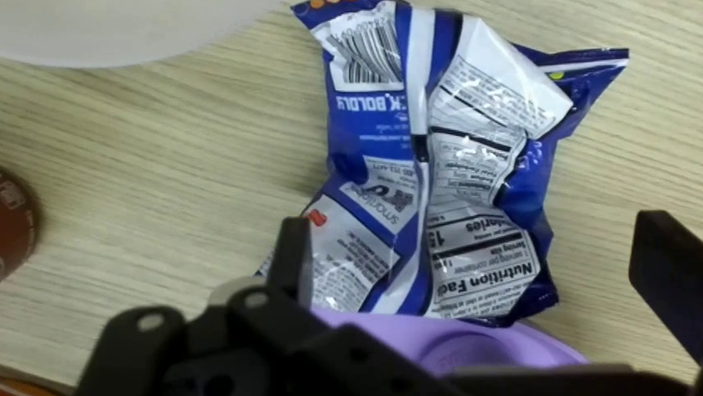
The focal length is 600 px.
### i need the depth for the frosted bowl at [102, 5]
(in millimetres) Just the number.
196

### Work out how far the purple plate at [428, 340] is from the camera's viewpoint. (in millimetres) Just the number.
289

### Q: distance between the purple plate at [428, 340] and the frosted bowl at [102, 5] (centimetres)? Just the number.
20.1

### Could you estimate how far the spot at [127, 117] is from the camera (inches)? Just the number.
10.3

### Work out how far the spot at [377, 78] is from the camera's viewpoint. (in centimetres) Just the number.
22.3

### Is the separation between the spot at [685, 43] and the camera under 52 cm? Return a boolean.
True

